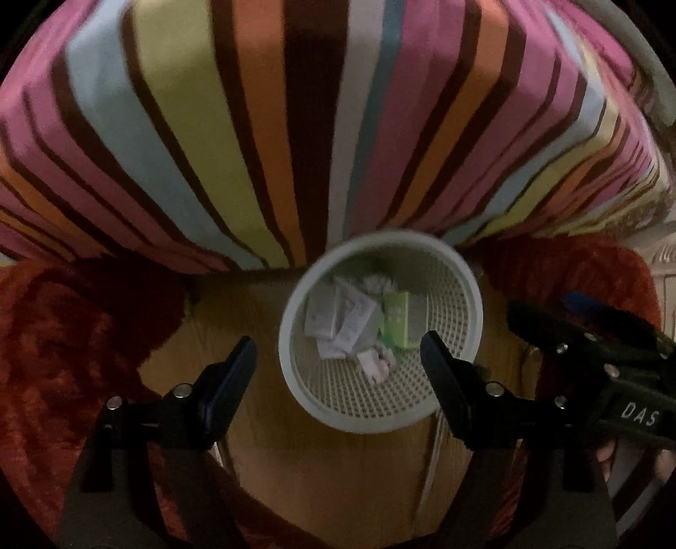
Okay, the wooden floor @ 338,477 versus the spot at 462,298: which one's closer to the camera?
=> Closer: the spot at 462,298
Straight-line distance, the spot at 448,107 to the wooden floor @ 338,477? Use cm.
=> It comes to 67.9 centimetres.
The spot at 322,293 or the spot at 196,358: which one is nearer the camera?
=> The spot at 322,293 is the nearer one.
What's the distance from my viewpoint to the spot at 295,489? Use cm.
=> Looks like 45.8 centimetres.
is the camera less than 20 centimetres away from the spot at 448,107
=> Yep.
